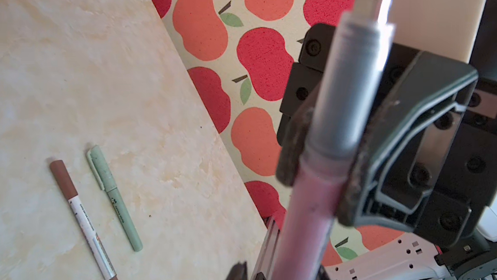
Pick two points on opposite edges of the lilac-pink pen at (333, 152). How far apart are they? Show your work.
True span ≈ 1.0 cm
Edges: (305, 144), (353, 158)
Span in pixels = √((353 - 305)² + (158 - 144)²) = 50 px
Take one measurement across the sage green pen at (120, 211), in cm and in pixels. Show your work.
True span ≈ 13.6 cm
Edges: (91, 148), (139, 250)
Span in pixels = √((139 - 91)² + (250 - 148)²) = 113 px
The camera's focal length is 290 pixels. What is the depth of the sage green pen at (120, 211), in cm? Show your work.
Depth = focal length × true span / span in pixels = 290 × 13.6 / 113 = 34.9 cm
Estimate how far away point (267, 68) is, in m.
0.779
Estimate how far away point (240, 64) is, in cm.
78.9
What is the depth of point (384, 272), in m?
0.437
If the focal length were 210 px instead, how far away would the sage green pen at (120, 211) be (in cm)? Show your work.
Depth = focal length × true span / span in pixels = 210 × 13.6 / 113 = 25.3 cm
